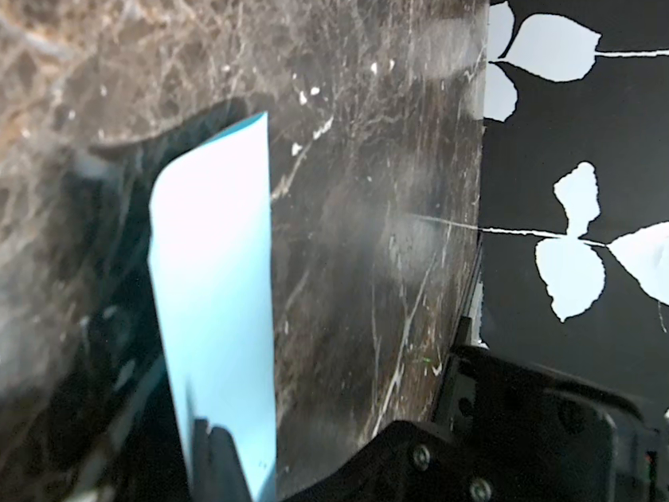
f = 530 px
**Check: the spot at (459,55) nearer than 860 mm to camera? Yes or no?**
Yes

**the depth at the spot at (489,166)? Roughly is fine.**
779 mm

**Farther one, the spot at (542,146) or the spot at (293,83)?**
The spot at (542,146)

